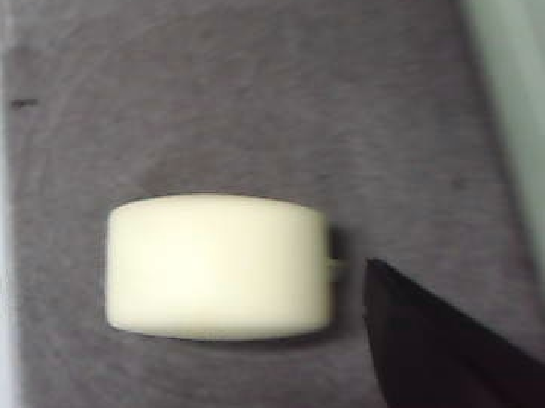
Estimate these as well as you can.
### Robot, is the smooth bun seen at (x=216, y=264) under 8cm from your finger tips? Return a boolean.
true

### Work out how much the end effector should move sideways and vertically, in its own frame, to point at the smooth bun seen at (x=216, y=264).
right 0.8cm / down 2.2cm

